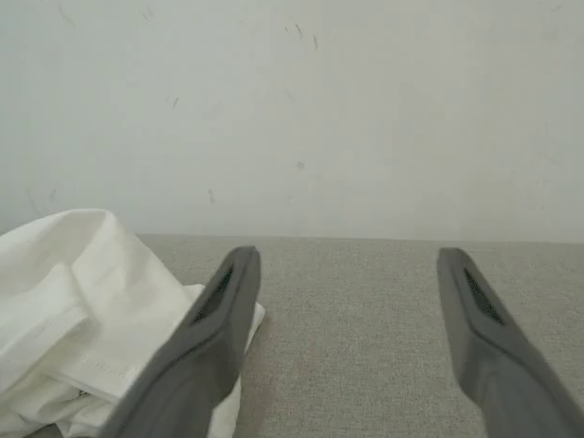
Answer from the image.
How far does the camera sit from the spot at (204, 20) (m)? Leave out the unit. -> 0.537
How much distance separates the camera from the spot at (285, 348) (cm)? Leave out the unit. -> 32.4
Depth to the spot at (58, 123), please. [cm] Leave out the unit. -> 63.4
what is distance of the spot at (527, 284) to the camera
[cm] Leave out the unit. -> 38.5
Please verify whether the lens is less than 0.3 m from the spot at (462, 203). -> no
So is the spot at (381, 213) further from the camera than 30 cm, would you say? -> yes
